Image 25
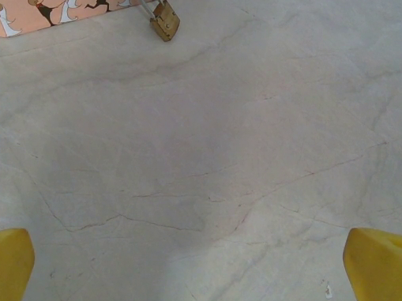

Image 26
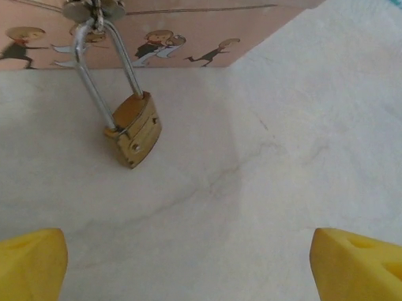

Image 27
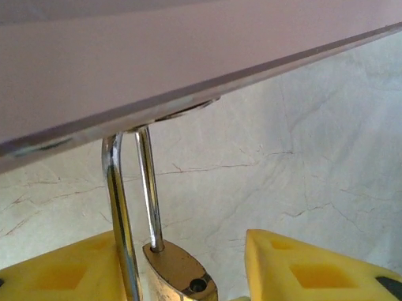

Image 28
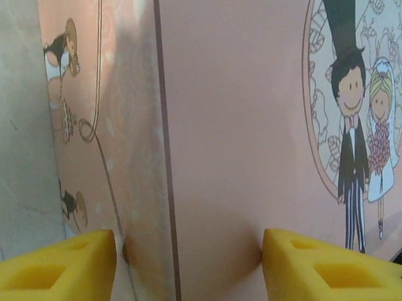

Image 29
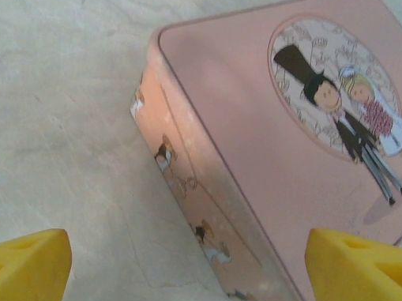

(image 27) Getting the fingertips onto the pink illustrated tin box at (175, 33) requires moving 2 mm to the left, 65 mm up and 19 mm back.
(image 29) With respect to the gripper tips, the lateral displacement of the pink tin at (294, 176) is 61 mm to the right.
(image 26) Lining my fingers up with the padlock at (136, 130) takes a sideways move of 23 mm to the left.
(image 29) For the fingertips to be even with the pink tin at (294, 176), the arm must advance 77 mm.
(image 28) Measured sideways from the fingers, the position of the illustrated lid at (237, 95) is 14 mm to the right.
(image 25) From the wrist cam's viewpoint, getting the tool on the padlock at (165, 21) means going up.
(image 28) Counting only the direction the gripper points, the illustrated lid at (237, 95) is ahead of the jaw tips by 18 mm.
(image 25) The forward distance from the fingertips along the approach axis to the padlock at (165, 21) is 236 mm.
